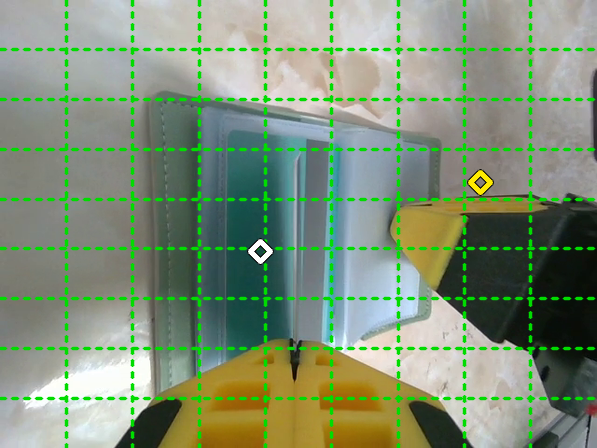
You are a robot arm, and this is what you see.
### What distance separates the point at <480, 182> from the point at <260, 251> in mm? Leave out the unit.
195

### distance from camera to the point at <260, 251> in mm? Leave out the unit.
132

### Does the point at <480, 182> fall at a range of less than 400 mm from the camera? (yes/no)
yes

